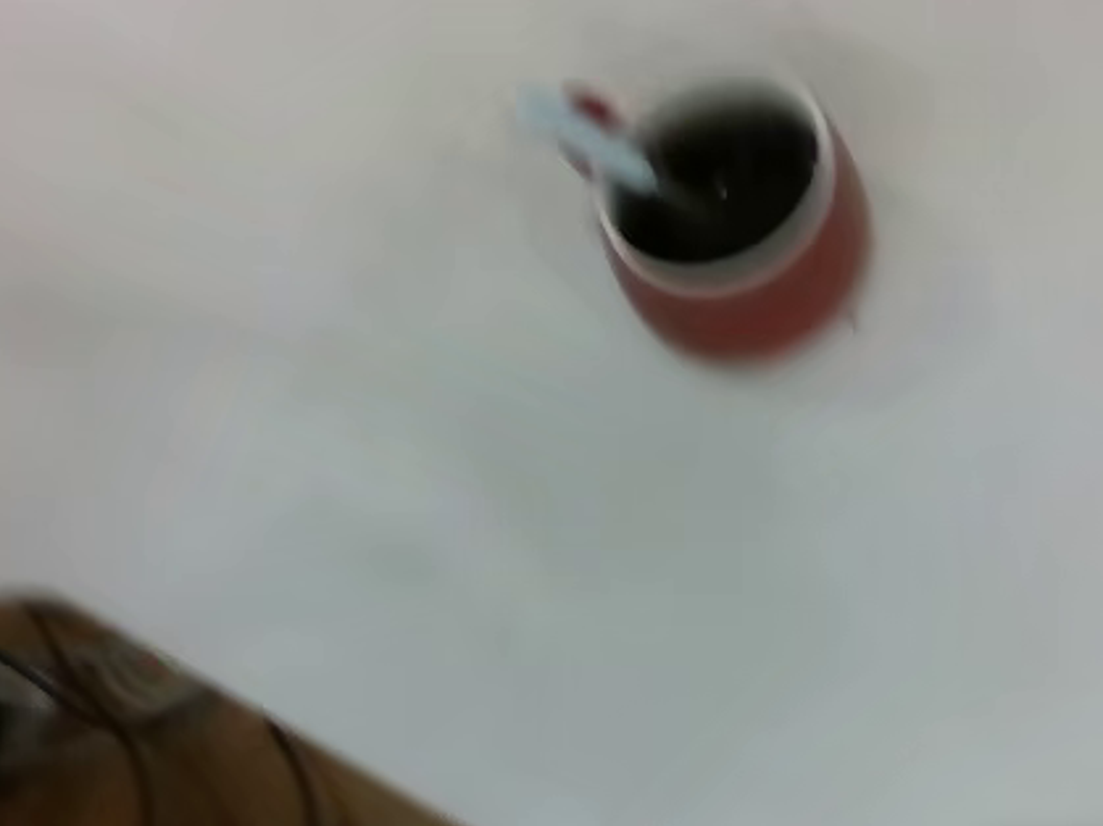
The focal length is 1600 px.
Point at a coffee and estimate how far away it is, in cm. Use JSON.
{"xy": [738, 164], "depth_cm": 56.0}
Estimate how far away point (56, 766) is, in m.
1.58
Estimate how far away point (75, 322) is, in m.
0.70
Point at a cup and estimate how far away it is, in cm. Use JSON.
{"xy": [743, 269], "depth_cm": 54.0}
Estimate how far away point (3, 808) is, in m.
1.58
